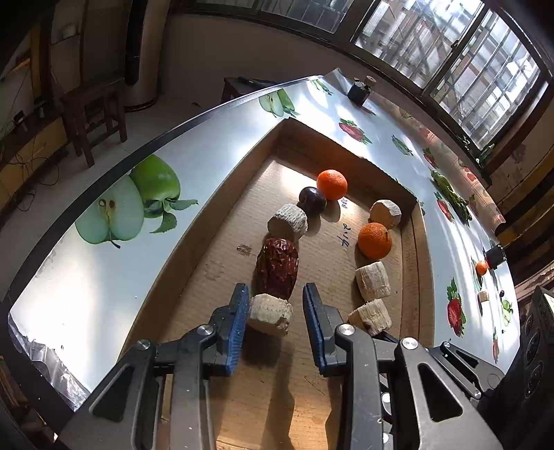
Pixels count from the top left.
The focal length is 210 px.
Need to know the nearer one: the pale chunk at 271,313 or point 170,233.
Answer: the pale chunk at 271,313
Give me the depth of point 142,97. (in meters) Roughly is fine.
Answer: approximately 1.18 m
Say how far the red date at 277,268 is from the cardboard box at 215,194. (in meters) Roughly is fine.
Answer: approximately 0.06 m
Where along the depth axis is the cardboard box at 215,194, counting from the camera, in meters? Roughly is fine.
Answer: approximately 0.13 m
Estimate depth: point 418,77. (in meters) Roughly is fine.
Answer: approximately 0.83 m
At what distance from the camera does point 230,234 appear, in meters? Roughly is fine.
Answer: approximately 0.16 m
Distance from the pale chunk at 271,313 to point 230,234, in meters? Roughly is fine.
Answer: approximately 0.07 m
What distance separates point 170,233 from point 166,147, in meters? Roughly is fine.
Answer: approximately 0.07 m
